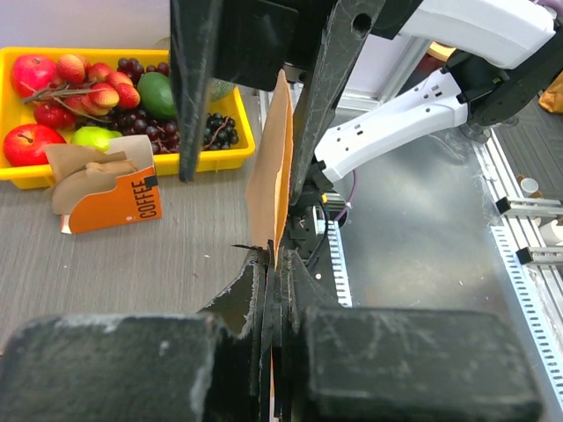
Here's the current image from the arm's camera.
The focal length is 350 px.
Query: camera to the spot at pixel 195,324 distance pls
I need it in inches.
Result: It's about 1.3 in away.
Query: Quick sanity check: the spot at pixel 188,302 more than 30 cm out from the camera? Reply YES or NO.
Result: YES
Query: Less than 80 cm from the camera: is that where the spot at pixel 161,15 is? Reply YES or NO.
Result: YES
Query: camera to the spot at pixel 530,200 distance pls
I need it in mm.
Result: Somewhere near 729 mm.
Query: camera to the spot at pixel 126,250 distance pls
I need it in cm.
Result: Approximately 50.5 cm.
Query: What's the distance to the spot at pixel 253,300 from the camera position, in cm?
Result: Somewhere near 8.8 cm.
